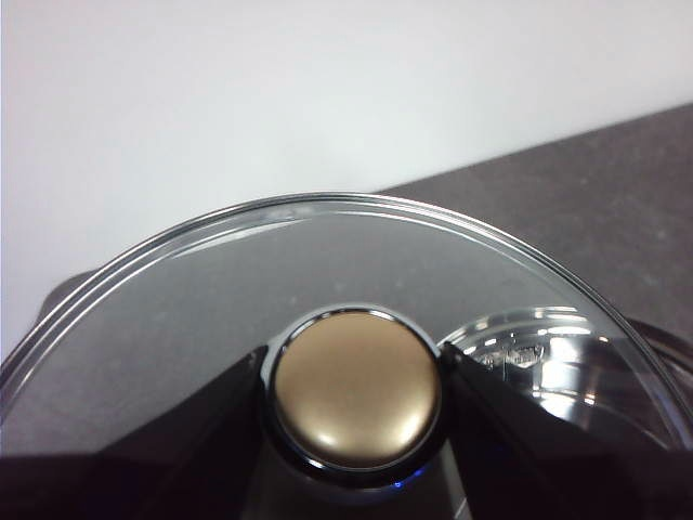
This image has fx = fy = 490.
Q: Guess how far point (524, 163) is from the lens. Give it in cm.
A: 81.7 centimeters
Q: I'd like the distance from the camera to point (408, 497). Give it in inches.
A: 4.7 inches
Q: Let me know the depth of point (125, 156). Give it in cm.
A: 68.5 centimeters
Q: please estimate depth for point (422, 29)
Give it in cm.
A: 68.4 centimeters
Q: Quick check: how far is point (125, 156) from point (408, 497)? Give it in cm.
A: 68.6 centimeters
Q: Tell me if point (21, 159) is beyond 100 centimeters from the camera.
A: no
